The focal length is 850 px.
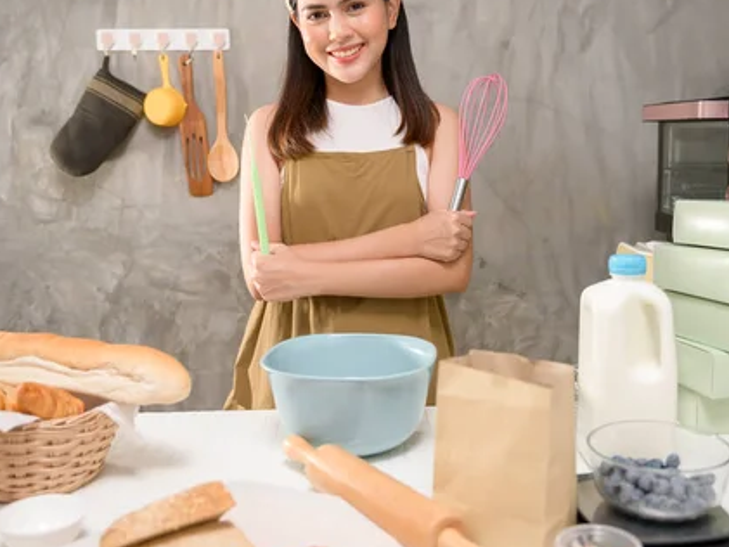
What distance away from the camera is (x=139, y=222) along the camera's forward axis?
251 cm

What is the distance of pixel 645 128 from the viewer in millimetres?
2494

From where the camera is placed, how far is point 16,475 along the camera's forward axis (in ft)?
2.97

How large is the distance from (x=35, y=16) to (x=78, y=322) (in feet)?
2.95

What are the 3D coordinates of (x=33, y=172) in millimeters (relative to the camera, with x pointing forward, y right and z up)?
(2513, -970, 298)

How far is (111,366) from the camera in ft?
3.22

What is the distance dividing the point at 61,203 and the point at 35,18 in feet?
1.76

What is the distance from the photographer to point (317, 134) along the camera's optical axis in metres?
1.74

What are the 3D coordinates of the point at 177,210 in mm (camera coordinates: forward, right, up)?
(2502, -548, 186)

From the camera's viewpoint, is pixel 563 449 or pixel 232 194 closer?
pixel 563 449

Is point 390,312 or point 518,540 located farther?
point 390,312

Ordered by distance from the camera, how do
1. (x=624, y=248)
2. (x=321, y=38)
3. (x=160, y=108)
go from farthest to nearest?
(x=160, y=108) > (x=624, y=248) > (x=321, y=38)

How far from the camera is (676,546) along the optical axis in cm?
76

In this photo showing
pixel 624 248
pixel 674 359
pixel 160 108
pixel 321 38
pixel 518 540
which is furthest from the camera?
pixel 160 108

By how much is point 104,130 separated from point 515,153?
1188 millimetres

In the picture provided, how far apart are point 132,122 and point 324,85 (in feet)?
2.94

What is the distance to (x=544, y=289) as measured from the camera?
2.55 meters

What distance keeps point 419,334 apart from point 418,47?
42.2 inches

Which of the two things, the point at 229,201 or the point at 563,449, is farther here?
the point at 229,201

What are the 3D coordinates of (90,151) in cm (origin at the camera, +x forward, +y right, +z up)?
(244, -78, 35)

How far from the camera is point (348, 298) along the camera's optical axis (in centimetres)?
170

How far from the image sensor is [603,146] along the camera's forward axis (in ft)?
8.20

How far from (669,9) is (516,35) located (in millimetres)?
463
